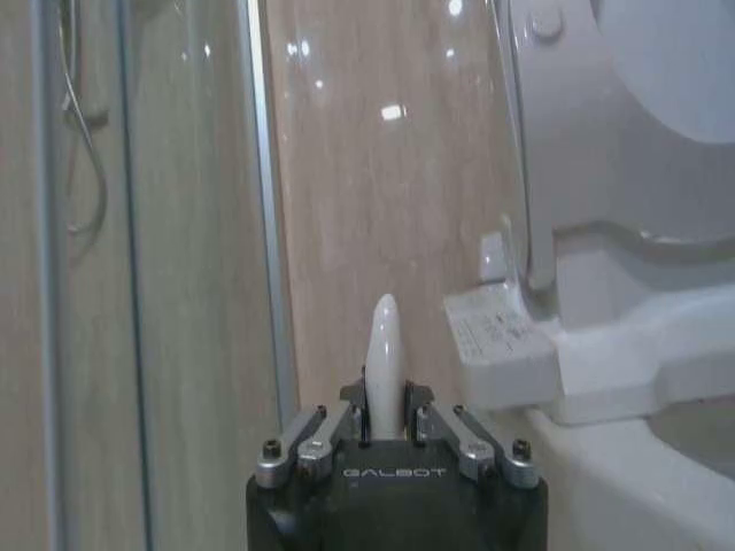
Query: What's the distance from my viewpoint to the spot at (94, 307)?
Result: 76cm
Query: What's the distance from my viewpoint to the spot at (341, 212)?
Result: 75cm
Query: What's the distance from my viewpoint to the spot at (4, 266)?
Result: 78cm
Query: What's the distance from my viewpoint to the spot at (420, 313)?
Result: 70cm
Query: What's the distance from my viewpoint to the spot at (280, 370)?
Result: 71cm
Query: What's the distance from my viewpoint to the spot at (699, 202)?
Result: 37cm
